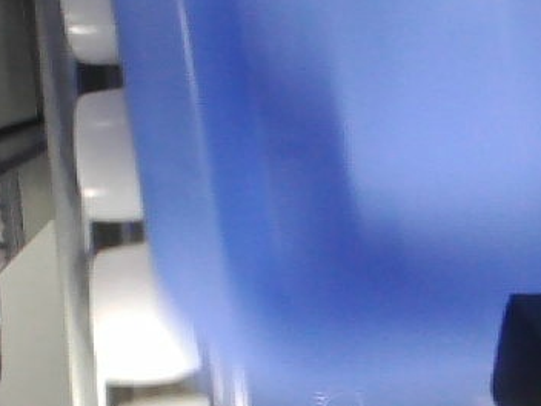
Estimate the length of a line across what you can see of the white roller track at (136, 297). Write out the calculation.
Actual size ≈ 3.9 cm
Opposite edges: (127, 245), (151, 382)
Apparent size = sqrt((151 - 127)^2 + (382 - 245)^2) = 139 px
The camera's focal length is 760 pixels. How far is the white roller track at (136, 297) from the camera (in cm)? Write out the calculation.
Distance from the camera = focal length * actual size / apparent size = 760 * 3.9 / 139 = 21.3 cm
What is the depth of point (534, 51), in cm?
21.6
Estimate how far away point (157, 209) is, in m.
0.147
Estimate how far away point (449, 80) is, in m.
0.217
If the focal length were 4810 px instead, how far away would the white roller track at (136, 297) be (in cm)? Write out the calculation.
Distance from the camera = focal length * actual size / apparent size = 4810 * 3.9 / 139 = 135.0 cm
